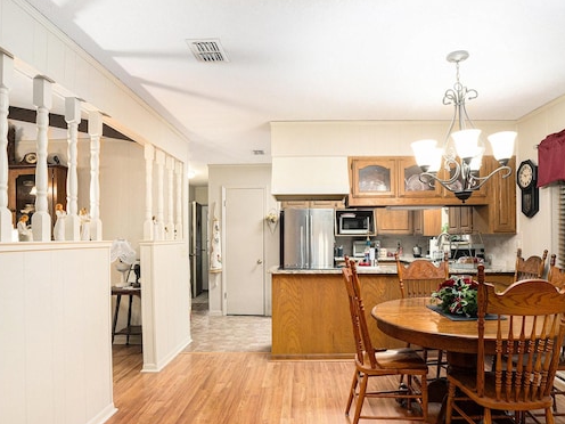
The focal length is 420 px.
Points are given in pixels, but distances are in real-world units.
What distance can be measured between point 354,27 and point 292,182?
7.19 feet

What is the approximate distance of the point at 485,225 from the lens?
4649 millimetres

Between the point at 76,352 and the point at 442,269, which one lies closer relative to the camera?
the point at 76,352

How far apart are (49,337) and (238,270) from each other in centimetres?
456

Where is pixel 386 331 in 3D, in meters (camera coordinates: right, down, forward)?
(0.64, 0.73, 2.55)

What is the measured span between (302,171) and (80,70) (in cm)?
239

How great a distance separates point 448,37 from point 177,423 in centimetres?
309

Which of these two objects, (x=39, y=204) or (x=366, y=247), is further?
(x=366, y=247)

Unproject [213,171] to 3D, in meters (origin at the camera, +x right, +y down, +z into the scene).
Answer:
(-1.14, -0.67, 7.05)

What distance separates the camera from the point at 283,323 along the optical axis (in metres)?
4.27

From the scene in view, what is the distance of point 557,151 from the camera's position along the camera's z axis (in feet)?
11.9

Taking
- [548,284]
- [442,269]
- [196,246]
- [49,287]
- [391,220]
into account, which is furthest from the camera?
[196,246]

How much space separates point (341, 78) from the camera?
10.9 ft

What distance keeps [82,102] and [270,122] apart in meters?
2.08

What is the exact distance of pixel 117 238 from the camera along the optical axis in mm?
5123

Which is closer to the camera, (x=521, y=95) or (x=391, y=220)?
(x=521, y=95)

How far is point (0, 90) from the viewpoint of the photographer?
2142 millimetres

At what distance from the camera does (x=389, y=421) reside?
280cm

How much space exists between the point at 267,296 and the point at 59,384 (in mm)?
4474

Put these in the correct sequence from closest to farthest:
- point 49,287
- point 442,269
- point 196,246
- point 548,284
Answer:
point 548,284 < point 49,287 < point 442,269 < point 196,246

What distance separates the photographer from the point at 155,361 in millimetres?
3945

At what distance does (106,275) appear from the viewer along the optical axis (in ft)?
10.0

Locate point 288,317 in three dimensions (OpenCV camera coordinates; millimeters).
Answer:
(67, 1083, 4282)
